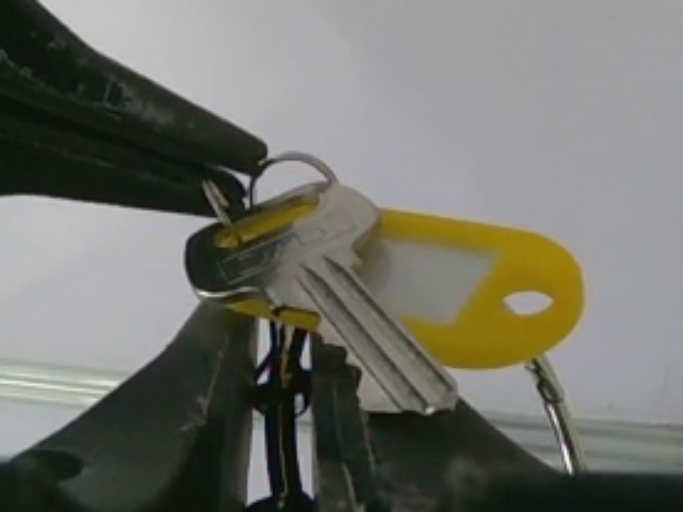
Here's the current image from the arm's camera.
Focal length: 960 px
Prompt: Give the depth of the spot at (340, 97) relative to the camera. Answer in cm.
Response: In camera coordinates, the spot at (340, 97) has a depth of 79.6 cm.

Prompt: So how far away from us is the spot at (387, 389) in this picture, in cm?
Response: The depth of the spot at (387, 389) is 9.5 cm.

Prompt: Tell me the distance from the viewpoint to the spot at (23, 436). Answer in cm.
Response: The spot at (23, 436) has a depth from the camera of 99.8 cm.

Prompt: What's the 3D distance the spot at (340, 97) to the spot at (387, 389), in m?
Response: The direct distance between the spot at (340, 97) and the spot at (387, 389) works out to 0.716 m.

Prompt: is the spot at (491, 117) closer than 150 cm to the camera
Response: yes

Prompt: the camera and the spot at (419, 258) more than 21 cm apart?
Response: no

